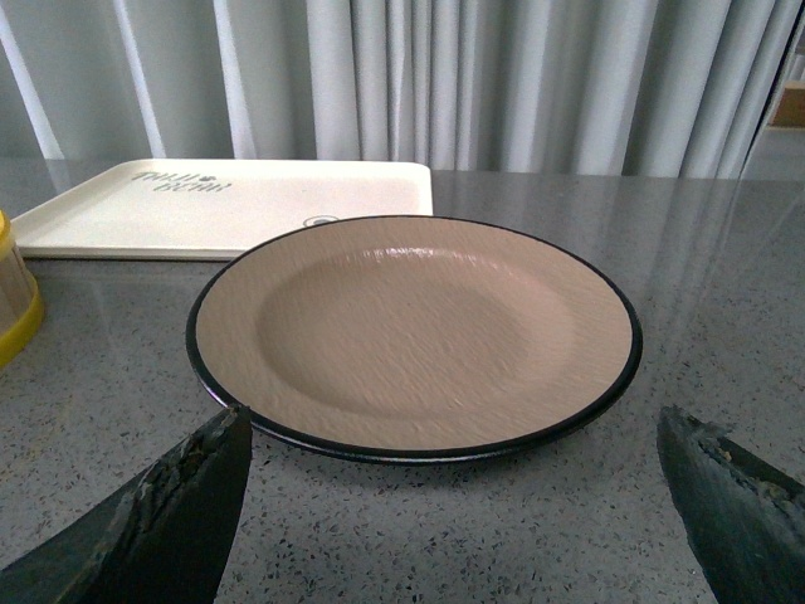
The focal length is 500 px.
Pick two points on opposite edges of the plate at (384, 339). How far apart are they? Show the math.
Actual span ≈ 20.6 cm
Edge pixels: (188, 339), (640, 339)
Span in the image = 640 − 188 = 452 px
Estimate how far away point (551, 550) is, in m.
0.19
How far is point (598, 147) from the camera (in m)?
0.64
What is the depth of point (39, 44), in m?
0.62
